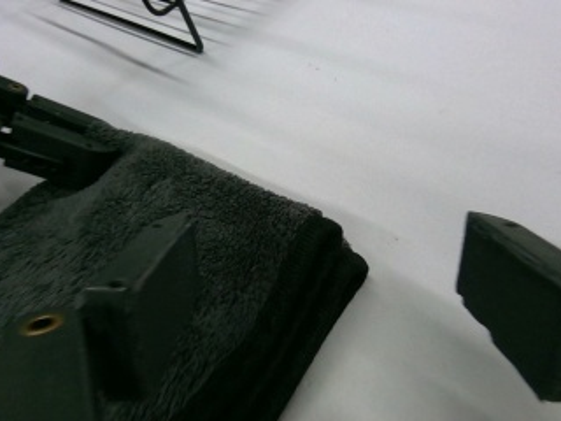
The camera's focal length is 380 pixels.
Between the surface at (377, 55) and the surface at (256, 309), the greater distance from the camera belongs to the surface at (377, 55).
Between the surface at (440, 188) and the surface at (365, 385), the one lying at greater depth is the surface at (440, 188).
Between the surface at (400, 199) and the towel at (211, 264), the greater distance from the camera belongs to the surface at (400, 199).
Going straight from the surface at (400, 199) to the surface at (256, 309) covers 7.4 centimeters.
